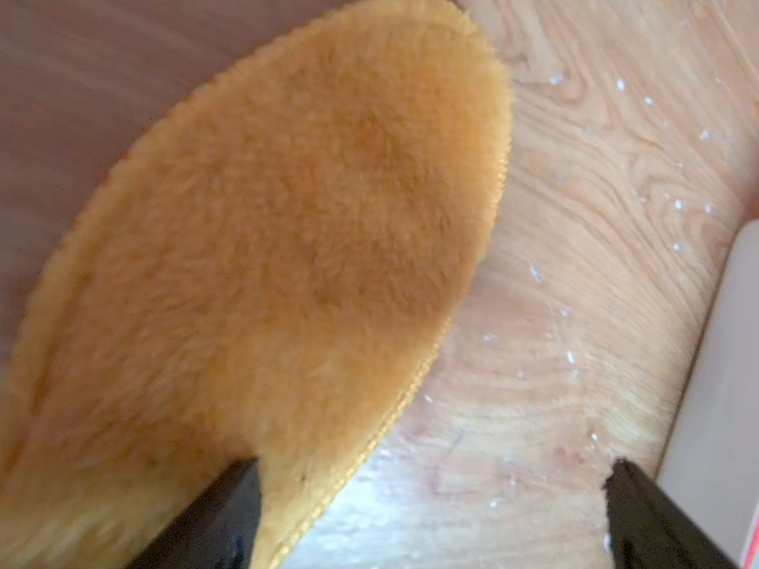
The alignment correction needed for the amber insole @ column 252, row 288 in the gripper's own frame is 4 cm left and 4 cm up.
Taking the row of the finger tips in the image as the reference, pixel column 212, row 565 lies below it.
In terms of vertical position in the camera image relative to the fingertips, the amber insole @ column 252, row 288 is further up.
